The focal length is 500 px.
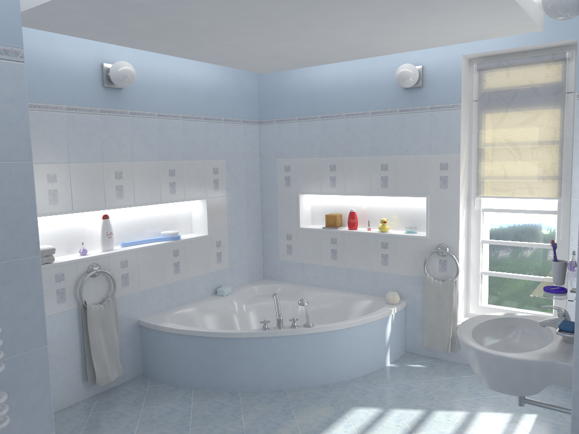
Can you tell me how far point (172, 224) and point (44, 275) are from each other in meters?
1.28

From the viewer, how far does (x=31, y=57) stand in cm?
314

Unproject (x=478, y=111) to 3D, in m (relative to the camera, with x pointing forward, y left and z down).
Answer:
(3.89, -1.47, -0.82)

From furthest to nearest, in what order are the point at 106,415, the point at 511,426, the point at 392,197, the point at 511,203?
the point at 392,197
the point at 511,203
the point at 106,415
the point at 511,426

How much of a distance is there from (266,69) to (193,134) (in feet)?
2.68

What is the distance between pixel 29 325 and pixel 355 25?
223cm

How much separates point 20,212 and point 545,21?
342cm

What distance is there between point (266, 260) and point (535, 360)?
3.35 metres

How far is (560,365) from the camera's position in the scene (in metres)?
1.95

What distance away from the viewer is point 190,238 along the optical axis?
428cm

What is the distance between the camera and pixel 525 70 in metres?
3.67

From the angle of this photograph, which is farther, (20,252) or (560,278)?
(560,278)

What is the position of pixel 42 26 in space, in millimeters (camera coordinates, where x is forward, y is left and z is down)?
(2712, 1335, -1029)

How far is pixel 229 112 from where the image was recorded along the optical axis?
4615 mm

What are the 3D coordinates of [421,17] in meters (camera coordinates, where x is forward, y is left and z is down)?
(2.71, -0.71, -1.08)

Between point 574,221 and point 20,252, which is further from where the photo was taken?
point 574,221

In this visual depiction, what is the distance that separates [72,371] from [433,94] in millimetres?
3343

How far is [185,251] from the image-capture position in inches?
167

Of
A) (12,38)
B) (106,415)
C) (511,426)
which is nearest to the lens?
(12,38)

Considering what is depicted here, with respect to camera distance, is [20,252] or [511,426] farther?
[511,426]

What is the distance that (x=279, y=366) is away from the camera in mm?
3597

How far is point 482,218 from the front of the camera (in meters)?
3.99

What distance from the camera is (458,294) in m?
3.97
